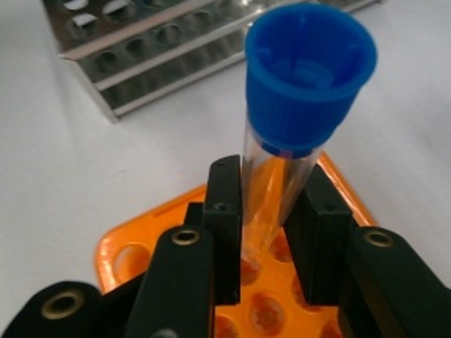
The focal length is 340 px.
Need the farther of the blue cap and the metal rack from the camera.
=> the metal rack
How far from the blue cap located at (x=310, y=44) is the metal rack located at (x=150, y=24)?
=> 17 cm
